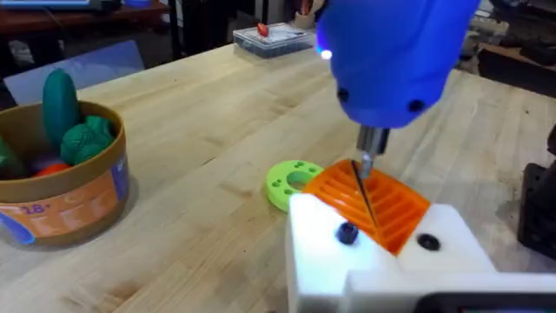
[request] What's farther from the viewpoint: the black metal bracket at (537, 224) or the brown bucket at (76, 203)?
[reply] the black metal bracket
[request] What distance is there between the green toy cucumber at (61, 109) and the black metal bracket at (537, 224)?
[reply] 22.2 in
